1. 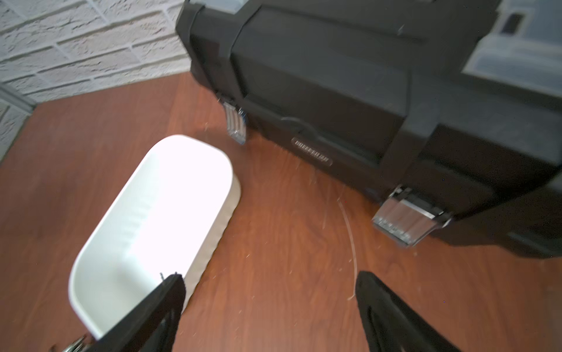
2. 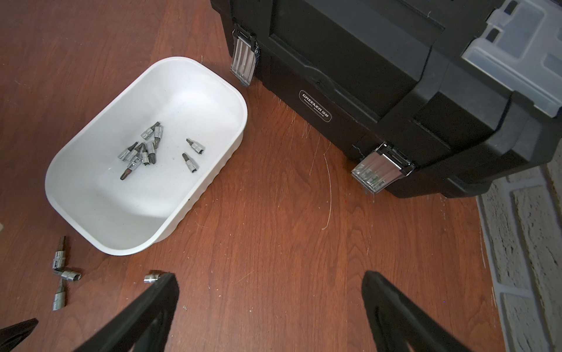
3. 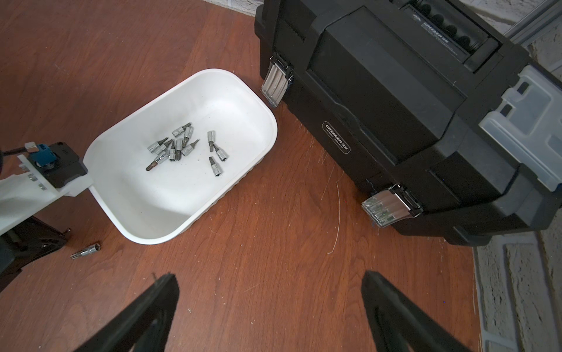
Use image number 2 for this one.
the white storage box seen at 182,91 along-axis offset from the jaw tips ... 12 inches
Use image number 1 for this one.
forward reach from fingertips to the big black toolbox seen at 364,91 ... 3 inches
